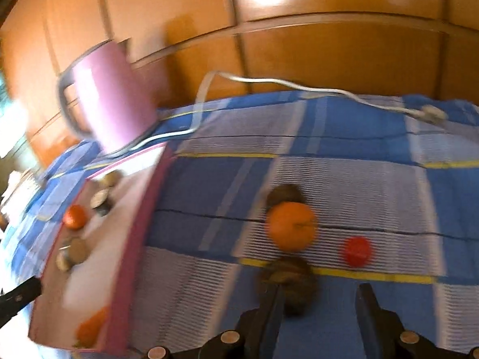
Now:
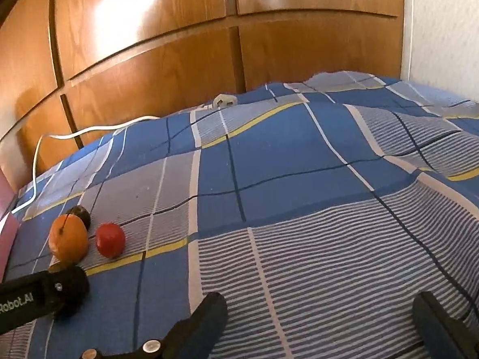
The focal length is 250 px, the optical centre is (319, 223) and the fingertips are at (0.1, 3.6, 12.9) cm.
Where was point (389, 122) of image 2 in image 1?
out of view
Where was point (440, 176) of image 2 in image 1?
out of view
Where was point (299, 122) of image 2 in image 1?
out of view
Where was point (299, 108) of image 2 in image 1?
out of view
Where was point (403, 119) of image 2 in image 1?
out of view
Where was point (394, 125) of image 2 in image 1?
out of view
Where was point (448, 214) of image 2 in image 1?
out of view
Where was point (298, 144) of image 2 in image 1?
out of view
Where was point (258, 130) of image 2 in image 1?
[476, 174]
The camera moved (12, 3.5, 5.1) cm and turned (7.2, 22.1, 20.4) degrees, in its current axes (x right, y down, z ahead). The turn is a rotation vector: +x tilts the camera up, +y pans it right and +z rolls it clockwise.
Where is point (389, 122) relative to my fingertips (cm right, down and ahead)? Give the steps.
Same point in image 1: out of view, so can't triangulate
Depth ≈ 22.9 cm
Right of the camera ≈ 7.1 cm
Down from the camera ≈ -10.2 cm
Offset = (right, down, depth) - fingertips = (7.1, -10.2, 22.9) - (0.1, 3.6, 12.9) = (7.0, -13.8, 10.0) cm
Would closing now pinch that exact spot? no
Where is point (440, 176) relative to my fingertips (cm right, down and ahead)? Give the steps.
Same point in image 1: out of view, so can't triangulate
Depth ≈ 17.5 cm
Right of the camera ≈ 9.4 cm
Down from the camera ≈ -3.6 cm
Offset = (right, down, depth) - fingertips = (9.4, -3.6, 17.5) - (0.1, 3.6, 12.9) = (9.3, -7.2, 4.6) cm
Would closing now pinch that exact spot? no
